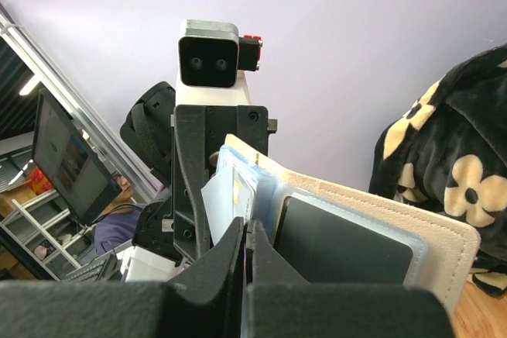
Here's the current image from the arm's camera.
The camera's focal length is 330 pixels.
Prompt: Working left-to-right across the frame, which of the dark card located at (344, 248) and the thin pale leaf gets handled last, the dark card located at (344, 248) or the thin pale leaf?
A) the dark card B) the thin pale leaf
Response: A

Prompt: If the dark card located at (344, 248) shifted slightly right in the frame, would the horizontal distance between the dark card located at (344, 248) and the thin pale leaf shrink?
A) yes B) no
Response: B

